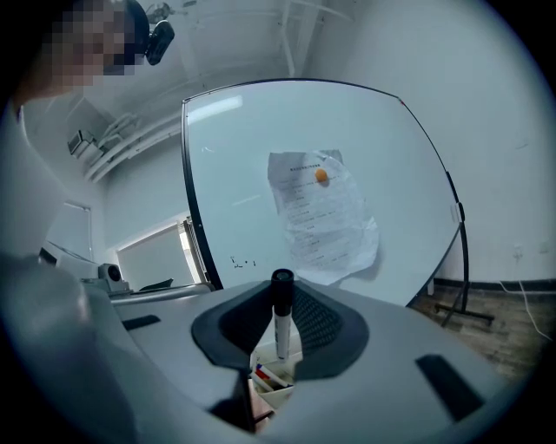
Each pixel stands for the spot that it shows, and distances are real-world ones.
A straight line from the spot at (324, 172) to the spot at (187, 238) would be 65.3in long.
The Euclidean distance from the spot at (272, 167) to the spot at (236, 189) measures 3.4in.
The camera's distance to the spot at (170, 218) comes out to 48.7in.
